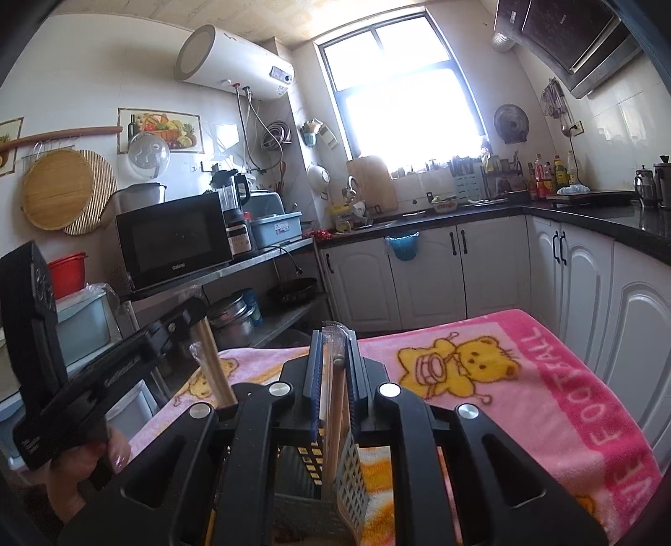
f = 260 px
What's the camera's distance to the pink bear-print blanket at x=524, y=387, in mm? Format: JSON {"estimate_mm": 270}
Which one's nearer, the spot at x=359, y=287 or the spot at x=206, y=398? Format: JSON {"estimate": "spot at x=206, y=398"}
Quick one: the spot at x=467, y=436 nearer the lens than the spot at x=423, y=86? Format: JSON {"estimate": true}
Tell me: the spot at x=412, y=93 or the spot at x=258, y=404, which is nearer the camera? Format: JSON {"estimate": "spot at x=258, y=404"}
Taking depth into account, what's the distance between the spot at x=467, y=436 and the pink bear-print blanket at x=524, y=387, in mm? Format: JSON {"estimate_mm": 341}
Guess how far the spot at x=452, y=278 is from the lens. Measure in mm. Format: JSON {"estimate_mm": 1334}
distance from the spot at x=452, y=278 to the spot at x=206, y=398, in mm? Format: JSON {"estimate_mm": 1309}
